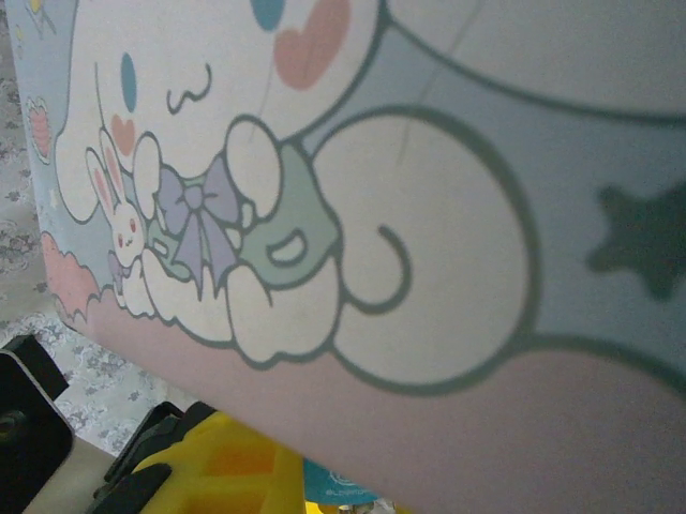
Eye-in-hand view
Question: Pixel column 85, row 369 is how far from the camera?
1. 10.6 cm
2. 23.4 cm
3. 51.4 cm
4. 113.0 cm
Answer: 3

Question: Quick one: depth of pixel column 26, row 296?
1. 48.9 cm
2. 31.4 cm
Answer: 1

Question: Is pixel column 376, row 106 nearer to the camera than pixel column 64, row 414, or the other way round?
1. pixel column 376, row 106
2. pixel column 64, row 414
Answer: 1

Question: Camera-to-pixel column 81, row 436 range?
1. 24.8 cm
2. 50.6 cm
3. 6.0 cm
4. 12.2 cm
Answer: 2

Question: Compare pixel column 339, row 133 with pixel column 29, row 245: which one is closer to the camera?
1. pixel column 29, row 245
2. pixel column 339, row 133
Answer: 2

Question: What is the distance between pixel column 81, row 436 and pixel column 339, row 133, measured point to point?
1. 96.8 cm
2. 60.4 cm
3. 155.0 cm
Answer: 2

